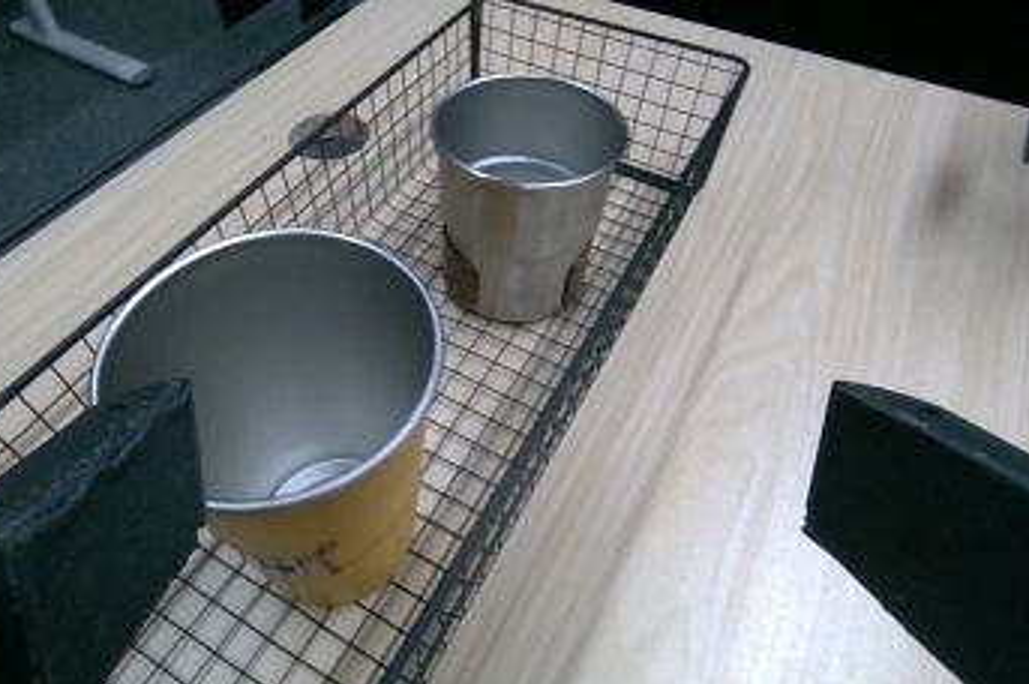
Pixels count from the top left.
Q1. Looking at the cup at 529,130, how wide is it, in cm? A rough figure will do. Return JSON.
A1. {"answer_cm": 6}

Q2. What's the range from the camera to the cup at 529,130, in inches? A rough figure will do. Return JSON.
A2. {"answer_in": 12}

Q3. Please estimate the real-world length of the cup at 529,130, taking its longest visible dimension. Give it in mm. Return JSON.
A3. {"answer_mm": 105}

